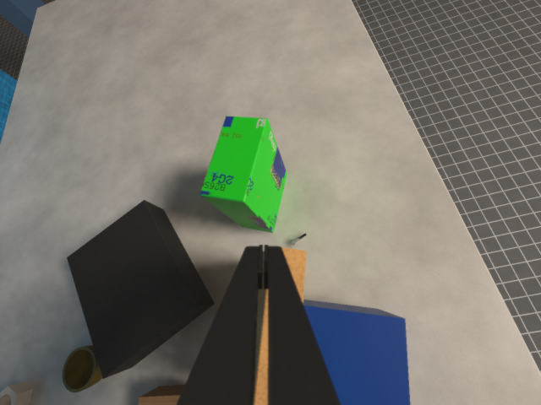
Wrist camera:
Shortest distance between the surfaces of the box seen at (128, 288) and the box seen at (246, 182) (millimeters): 62
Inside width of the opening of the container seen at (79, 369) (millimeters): 31
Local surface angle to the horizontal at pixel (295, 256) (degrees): 24
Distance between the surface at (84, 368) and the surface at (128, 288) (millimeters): 99
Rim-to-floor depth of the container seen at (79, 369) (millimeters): 15
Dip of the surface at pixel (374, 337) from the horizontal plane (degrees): 0
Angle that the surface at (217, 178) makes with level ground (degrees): 0
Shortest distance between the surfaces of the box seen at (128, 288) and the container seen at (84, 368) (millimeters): 15
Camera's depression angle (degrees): 67
